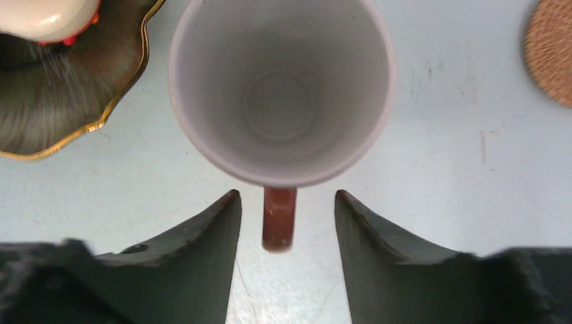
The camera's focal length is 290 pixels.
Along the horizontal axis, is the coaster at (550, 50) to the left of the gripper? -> No
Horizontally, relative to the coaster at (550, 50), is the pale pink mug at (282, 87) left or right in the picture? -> Left
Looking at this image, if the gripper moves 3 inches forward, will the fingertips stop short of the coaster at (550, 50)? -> Yes
